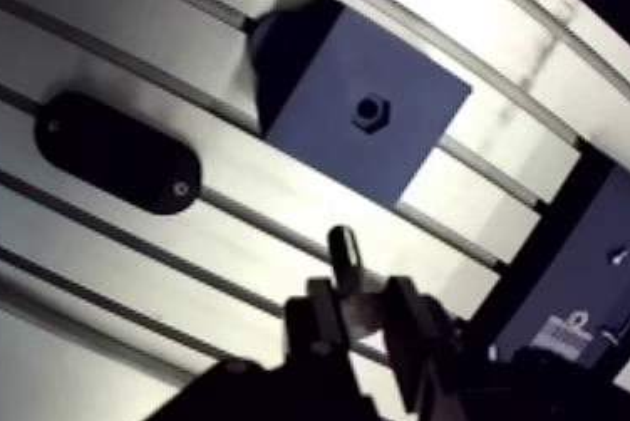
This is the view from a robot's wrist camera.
How wide should I open the fingers to get around the black oval holder plate at (108, 148)? -> 1.7 in
Need to know how long the black oval holder plate at (108, 148) is before moving on. -> 4.1 in
